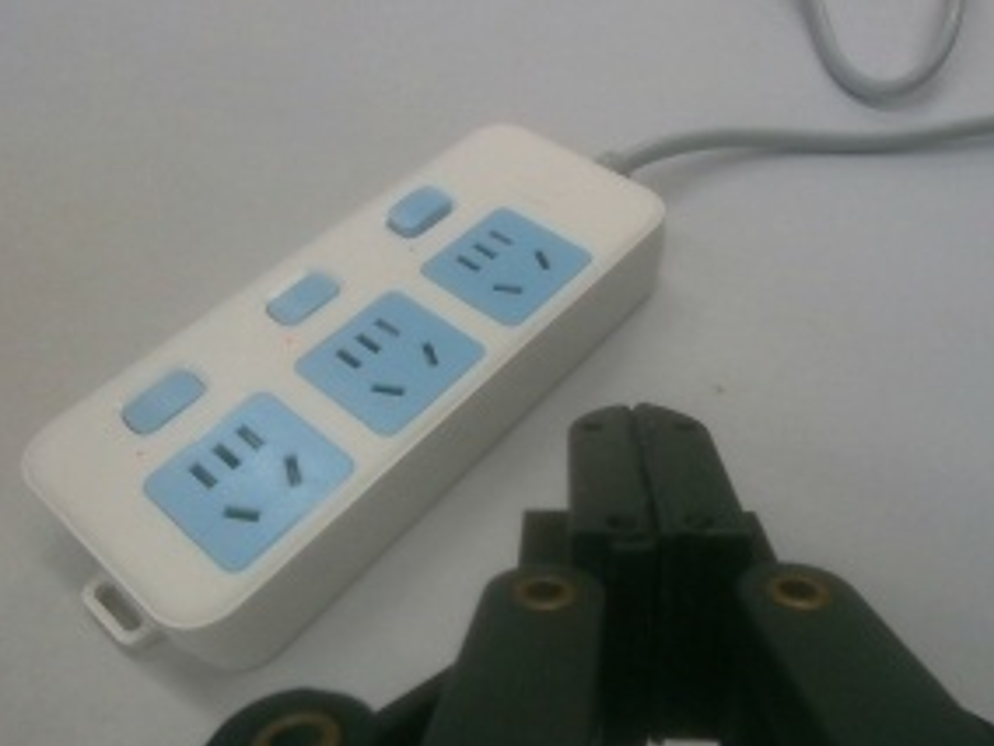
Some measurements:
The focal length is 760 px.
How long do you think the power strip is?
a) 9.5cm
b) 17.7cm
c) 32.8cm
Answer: b)
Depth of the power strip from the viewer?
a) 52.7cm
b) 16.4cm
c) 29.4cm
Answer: b)
